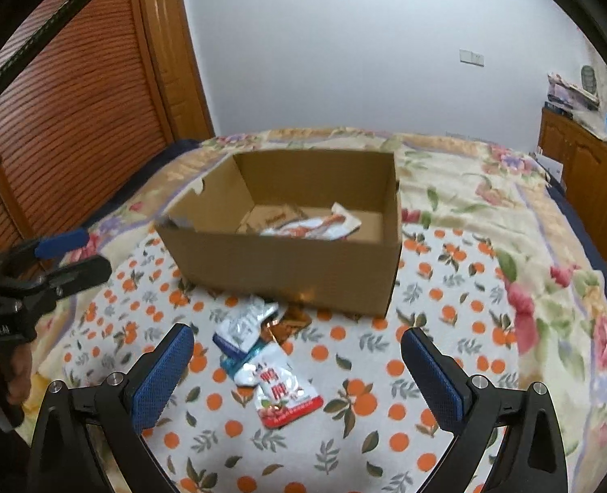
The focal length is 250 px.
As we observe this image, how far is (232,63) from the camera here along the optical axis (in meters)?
1.456

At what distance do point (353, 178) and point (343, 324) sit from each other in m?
0.257

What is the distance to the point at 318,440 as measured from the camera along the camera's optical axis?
0.635ft

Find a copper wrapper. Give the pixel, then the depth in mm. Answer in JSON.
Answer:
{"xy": [288, 322], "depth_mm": 295}

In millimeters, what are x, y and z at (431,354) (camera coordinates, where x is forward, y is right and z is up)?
(82, 51, -42)

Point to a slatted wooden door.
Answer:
(81, 108)

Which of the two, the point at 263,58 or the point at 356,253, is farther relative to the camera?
the point at 263,58

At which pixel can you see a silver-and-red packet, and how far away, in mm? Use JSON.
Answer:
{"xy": [316, 227], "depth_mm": 420}

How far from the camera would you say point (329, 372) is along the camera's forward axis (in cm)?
25.2

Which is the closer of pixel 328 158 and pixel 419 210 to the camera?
pixel 328 158

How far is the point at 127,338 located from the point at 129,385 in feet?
1.125

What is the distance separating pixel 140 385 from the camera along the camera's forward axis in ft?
0.193

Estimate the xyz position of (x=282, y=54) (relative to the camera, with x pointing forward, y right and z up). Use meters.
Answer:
(1.352, -0.133, 1.340)

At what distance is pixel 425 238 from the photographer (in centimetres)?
39.5

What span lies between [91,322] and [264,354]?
363 mm

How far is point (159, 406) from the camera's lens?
0.066 m

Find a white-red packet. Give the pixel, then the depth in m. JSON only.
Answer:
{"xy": [282, 391], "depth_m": 0.228}

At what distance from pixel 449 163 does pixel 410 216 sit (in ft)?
1.219

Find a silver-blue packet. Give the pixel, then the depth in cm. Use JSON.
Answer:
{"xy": [243, 320], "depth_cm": 29.5}

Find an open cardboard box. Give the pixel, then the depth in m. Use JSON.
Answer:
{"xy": [284, 266], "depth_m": 0.272}

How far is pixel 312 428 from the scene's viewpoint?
0.672 feet

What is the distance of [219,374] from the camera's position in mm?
260

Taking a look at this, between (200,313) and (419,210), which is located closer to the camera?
(200,313)
